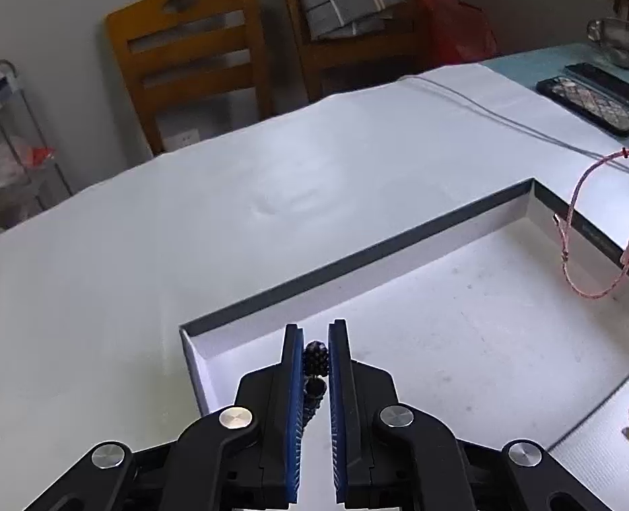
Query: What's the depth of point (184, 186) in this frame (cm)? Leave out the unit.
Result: 43.3
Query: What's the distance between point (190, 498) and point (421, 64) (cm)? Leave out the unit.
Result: 130.8
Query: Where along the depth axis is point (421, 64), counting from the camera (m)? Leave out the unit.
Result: 1.149
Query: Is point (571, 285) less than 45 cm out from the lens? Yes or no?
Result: Yes.
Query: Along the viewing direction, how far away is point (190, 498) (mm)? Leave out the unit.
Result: 53
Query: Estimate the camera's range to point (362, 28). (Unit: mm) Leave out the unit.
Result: 1023
